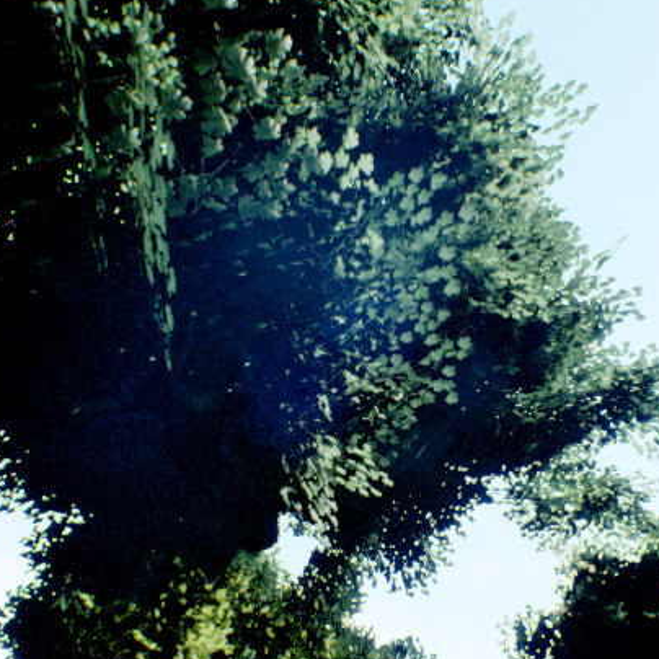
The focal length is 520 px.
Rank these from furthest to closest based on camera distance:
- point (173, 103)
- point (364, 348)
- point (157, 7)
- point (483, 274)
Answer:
point (483, 274)
point (364, 348)
point (157, 7)
point (173, 103)

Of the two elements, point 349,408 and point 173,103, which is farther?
point 349,408

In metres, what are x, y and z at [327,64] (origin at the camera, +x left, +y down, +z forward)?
(-0.07, -9.56, 20.63)

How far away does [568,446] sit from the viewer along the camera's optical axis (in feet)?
91.3

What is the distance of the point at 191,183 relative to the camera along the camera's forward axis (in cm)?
1194

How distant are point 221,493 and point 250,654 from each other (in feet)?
106

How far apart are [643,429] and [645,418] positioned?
82cm

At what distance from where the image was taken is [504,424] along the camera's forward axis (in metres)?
25.1

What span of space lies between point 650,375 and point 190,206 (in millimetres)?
22634

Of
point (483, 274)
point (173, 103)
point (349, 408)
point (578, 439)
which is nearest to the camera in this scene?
point (173, 103)

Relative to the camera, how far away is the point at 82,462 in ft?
69.8

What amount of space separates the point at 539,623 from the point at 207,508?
104 ft

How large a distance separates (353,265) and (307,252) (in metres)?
1.72

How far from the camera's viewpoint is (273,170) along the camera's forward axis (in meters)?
12.5

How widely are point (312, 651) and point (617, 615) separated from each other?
29191 millimetres

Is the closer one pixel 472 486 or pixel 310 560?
pixel 472 486

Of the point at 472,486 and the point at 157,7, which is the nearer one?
the point at 157,7

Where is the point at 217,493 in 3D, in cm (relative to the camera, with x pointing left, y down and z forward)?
(417, 629, 1990)

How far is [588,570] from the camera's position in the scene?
40.9 meters

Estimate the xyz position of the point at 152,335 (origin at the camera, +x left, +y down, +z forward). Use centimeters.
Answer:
(478, 25, 1521)

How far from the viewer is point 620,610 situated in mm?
31168

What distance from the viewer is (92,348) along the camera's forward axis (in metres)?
14.9

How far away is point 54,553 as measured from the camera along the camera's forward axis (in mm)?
26397
